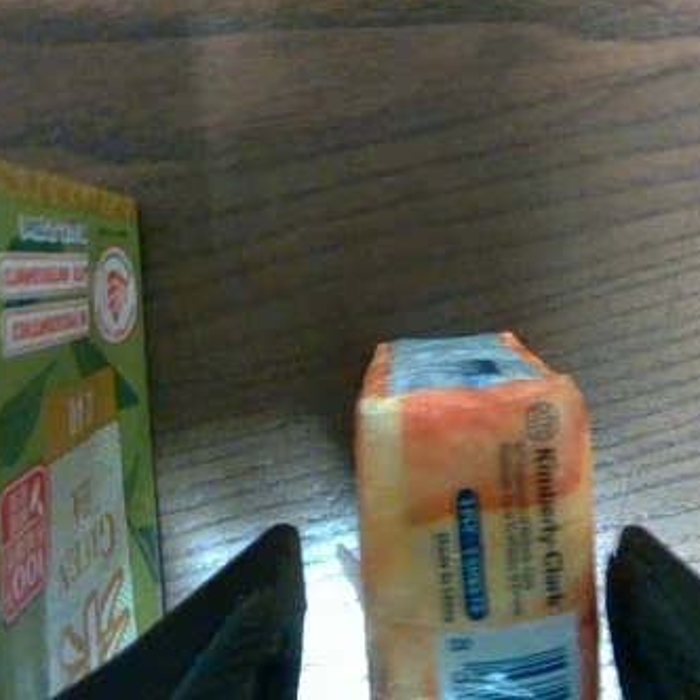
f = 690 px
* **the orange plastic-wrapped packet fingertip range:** 30 mm.
